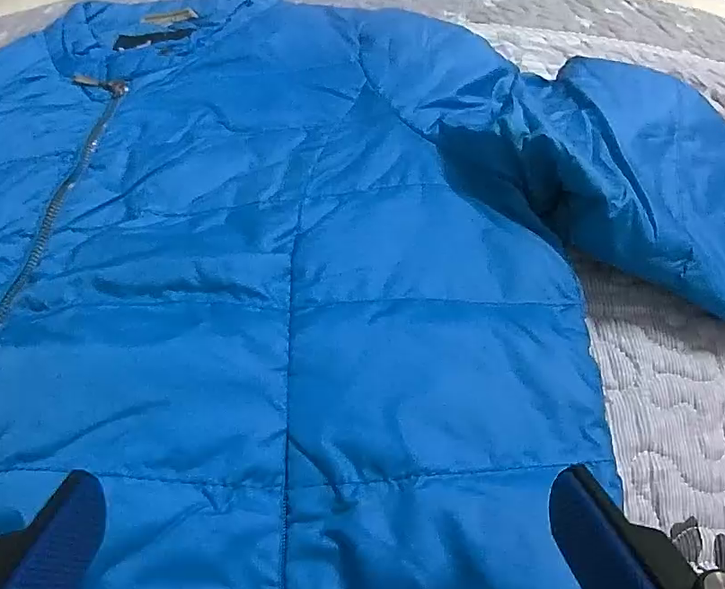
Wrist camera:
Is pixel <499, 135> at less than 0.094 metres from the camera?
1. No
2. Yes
1
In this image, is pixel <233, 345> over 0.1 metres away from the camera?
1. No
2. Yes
2
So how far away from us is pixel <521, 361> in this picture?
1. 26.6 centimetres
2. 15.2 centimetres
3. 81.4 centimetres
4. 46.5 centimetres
2
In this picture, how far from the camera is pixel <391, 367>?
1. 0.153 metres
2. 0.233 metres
1
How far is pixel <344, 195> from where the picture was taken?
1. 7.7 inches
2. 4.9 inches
1
